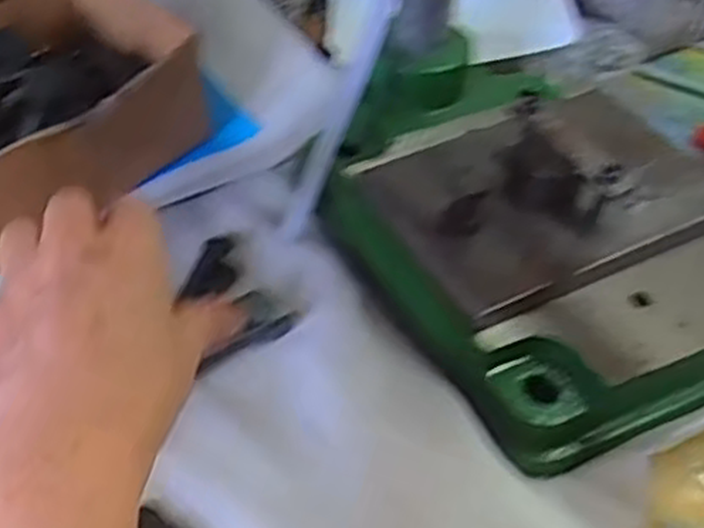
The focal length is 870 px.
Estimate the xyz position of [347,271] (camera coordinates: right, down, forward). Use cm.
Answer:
(-0.3, 0.4, 41.7)

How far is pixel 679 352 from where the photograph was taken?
361 mm

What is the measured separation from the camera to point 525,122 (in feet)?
1.331

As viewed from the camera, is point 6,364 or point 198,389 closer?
point 6,364

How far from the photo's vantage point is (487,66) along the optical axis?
522 mm

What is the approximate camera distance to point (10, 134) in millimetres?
408

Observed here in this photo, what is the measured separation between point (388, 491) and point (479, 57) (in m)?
0.294

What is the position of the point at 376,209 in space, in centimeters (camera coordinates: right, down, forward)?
(1.1, -2.5, 40.3)

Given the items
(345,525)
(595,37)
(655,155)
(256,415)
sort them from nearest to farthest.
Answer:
1. (345,525)
2. (256,415)
3. (655,155)
4. (595,37)

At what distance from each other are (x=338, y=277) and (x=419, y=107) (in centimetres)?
11.4

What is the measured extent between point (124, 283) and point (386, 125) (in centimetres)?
22.7

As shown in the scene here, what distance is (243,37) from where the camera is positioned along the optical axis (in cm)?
53.5

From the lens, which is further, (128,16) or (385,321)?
(128,16)

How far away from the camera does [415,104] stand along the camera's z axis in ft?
1.532

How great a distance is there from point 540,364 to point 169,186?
208 millimetres

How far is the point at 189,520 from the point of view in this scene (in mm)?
336

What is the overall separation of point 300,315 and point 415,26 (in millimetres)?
171

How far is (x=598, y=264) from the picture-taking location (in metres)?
0.380

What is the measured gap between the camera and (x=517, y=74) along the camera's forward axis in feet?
1.676

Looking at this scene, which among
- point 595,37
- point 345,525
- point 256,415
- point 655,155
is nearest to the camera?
point 345,525

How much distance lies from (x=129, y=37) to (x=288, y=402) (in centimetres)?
23.2

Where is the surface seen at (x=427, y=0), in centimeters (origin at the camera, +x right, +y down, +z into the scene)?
(3.9, -13.7, 45.3)
